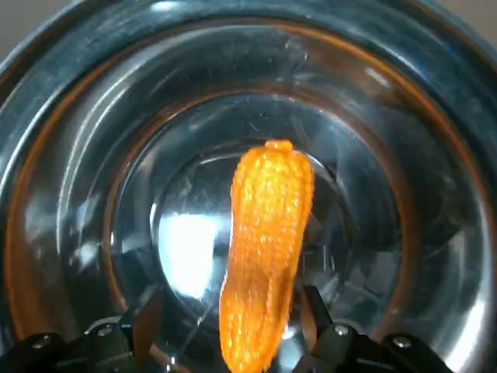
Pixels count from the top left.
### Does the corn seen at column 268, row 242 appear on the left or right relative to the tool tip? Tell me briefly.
Right.

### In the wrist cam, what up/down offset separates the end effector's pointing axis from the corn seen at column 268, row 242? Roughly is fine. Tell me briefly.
Move 24 mm up.

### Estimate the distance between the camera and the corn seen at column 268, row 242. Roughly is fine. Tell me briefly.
Roughly 163 mm from the viewpoint.

